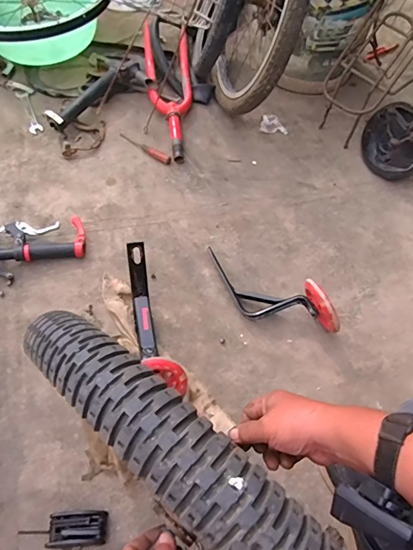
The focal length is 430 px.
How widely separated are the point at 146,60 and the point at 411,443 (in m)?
1.042

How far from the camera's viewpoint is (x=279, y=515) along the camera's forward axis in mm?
243

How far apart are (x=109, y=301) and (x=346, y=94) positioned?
0.726 meters

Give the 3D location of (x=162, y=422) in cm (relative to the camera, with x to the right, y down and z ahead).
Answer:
(-2.7, 9.1, 26.4)

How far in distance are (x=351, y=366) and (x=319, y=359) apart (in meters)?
0.062

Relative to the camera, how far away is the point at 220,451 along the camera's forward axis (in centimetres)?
25.8

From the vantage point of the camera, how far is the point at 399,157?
3.338 feet

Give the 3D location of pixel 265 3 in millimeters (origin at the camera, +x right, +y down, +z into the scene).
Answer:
(126, -585, 919)

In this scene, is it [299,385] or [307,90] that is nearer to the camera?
[299,385]

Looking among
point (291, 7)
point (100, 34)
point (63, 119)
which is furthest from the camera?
point (100, 34)

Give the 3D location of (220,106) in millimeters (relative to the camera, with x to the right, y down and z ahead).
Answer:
(34, -428, 1082)

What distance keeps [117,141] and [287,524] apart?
3.062ft

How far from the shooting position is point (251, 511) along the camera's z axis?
0.240 metres

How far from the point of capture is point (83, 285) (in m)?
0.843

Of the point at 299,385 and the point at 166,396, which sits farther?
the point at 299,385

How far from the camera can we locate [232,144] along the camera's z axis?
3.451 feet

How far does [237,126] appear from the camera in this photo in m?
1.074

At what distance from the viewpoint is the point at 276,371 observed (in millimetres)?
796

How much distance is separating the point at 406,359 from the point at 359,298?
0.473ft

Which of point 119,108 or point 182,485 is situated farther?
point 119,108

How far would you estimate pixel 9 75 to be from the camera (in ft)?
3.471

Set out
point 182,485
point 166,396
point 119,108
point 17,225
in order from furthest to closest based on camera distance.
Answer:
1. point 119,108
2. point 17,225
3. point 166,396
4. point 182,485

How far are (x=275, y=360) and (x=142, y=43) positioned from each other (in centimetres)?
89.5
